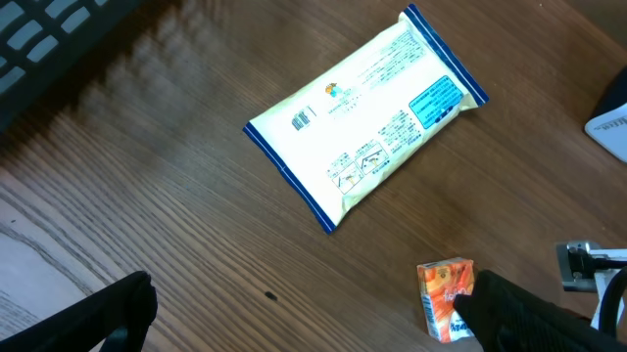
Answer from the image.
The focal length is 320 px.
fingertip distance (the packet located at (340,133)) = 24.6 centimeters.
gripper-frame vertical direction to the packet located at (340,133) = Down.
